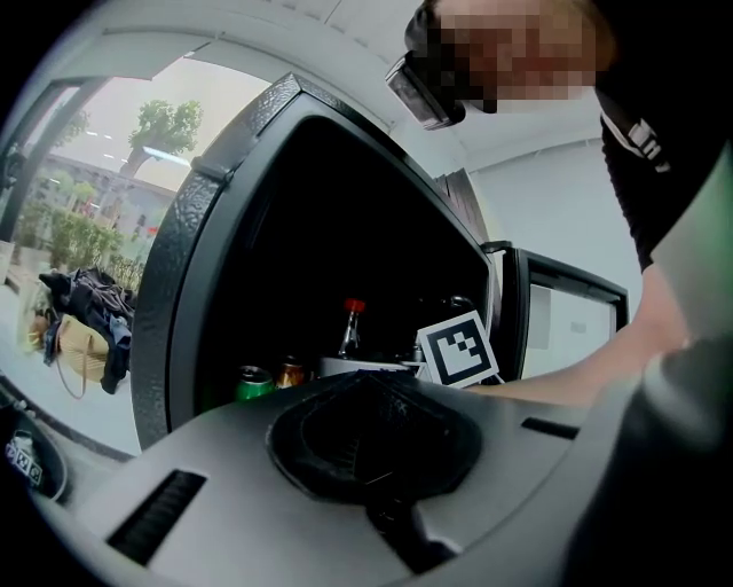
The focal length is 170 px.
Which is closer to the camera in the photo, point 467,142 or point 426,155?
point 426,155

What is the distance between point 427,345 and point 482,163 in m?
2.235

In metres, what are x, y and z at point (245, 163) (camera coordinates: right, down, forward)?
(-0.068, -0.071, 0.072)

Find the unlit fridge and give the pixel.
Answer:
[173, 298]

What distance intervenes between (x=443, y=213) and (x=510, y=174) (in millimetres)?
2051

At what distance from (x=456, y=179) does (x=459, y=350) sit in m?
1.009

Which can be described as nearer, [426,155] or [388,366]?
[388,366]

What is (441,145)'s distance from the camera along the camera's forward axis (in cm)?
129.6

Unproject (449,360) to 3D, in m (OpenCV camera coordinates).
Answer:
(0.073, 0.062, 0.140)

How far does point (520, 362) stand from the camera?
0.198 meters

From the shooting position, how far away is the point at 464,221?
198 millimetres

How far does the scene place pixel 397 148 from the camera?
0.127m

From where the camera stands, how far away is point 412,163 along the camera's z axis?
5.45 inches

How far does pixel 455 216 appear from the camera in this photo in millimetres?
182

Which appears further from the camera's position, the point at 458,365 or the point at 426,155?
the point at 426,155

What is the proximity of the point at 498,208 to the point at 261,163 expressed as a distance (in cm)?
194.5

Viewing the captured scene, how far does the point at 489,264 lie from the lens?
24.9cm

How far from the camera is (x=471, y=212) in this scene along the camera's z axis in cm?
67.2
